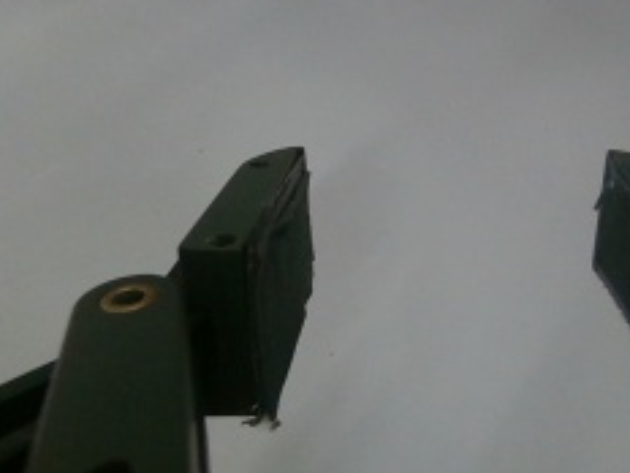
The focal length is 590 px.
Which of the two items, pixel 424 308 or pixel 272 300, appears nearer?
pixel 272 300

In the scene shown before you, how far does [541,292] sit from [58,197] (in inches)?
6.10

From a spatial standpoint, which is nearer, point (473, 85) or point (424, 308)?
point (424, 308)

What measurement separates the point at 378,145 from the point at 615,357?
109 millimetres

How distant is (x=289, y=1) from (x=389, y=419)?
0.160 metres

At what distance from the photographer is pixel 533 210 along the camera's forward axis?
20.4cm

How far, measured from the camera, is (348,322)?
183 mm

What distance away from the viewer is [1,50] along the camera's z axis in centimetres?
21.0

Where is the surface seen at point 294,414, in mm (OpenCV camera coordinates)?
(-5, 49, 171)

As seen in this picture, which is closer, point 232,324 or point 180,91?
point 232,324

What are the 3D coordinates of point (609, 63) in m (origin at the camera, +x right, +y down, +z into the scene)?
(0.129, -0.076, 0.238)

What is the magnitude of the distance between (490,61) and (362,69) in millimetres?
55

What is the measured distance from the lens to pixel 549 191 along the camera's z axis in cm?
20.9

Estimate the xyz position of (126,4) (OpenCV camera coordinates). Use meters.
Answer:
(-0.067, -0.084, 0.223)

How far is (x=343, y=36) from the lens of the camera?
0.228m

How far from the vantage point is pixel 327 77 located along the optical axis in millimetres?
219

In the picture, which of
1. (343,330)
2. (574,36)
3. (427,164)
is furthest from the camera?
(574,36)

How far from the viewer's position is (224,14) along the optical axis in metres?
0.225

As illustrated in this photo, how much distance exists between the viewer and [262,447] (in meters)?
0.167

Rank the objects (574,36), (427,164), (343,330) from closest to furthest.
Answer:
(343,330) → (427,164) → (574,36)

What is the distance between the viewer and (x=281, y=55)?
220mm

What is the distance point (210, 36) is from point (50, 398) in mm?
179

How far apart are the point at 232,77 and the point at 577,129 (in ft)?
0.441
